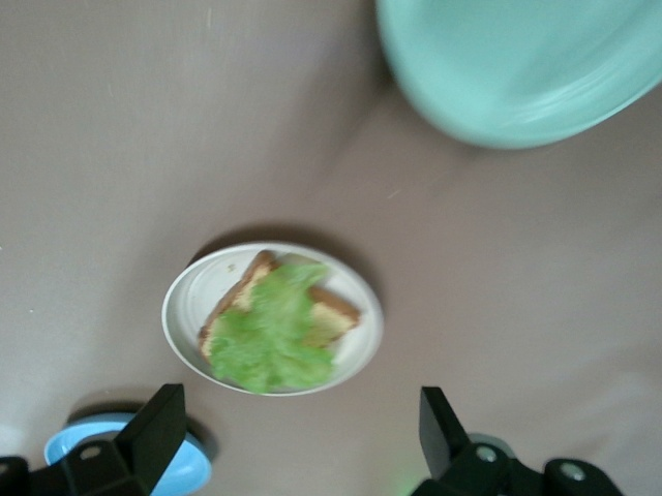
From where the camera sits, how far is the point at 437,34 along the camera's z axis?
24.7 centimetres

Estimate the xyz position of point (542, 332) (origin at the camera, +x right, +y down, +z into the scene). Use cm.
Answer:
(22.3, 8.8, 42.5)

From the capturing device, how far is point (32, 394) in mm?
477

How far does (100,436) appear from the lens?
1.617 ft

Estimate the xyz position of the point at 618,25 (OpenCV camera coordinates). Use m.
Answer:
(0.178, -0.140, 0.248)

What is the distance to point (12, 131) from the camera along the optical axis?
290 mm

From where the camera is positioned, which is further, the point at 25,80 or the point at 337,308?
the point at 337,308

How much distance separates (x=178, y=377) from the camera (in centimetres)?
46.3

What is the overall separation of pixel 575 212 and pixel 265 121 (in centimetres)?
26.6

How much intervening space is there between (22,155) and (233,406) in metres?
0.350

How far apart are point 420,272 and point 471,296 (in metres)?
0.062

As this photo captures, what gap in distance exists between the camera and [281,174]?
313mm

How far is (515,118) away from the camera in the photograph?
27.5 centimetres

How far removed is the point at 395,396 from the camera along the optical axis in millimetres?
488

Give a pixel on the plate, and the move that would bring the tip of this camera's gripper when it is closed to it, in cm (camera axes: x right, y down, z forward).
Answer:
(191,309), offset (-12.4, -0.3, 21.7)

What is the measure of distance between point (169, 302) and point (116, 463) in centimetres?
27.2

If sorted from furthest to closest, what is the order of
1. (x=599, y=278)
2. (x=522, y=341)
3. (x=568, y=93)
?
(x=522, y=341), (x=599, y=278), (x=568, y=93)

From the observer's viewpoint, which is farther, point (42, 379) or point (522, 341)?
point (42, 379)
